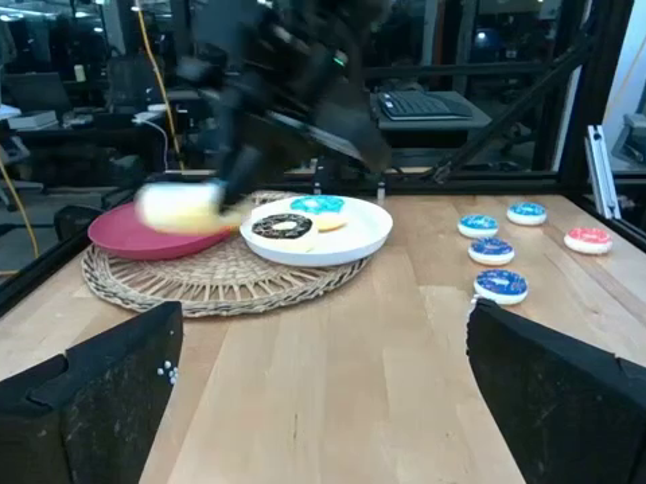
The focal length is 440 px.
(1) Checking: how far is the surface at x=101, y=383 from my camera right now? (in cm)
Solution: Close to 6.4 cm.
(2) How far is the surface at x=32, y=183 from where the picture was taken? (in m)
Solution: About 2.565 m.
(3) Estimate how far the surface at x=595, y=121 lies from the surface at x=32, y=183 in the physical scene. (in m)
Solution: My estimate is 2.914 m.
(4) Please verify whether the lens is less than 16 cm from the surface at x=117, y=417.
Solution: Yes.
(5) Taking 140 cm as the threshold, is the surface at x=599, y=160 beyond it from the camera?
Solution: No.
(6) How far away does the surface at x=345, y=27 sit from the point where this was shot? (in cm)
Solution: It's about 30.2 cm away.
